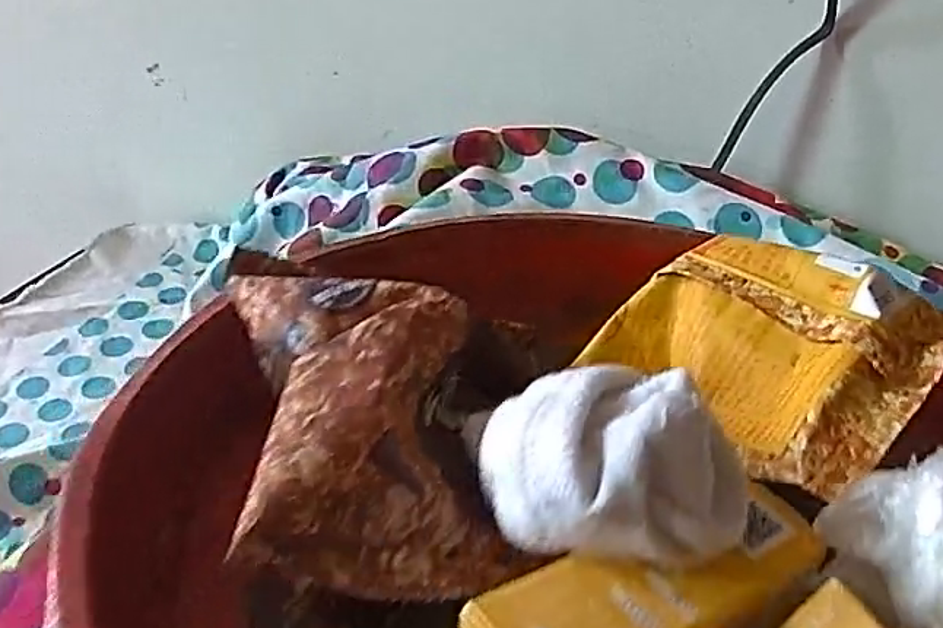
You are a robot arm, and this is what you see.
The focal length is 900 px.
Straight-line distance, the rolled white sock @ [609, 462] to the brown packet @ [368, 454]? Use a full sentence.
The rolled white sock and the brown packet are 57mm apart.
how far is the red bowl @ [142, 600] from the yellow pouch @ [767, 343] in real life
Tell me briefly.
The yellow pouch and the red bowl are 202mm apart.
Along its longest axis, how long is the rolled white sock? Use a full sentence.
The overall length of the rolled white sock works out to 61mm.
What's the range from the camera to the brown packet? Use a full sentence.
The camera sees the brown packet at a depth of 206mm.
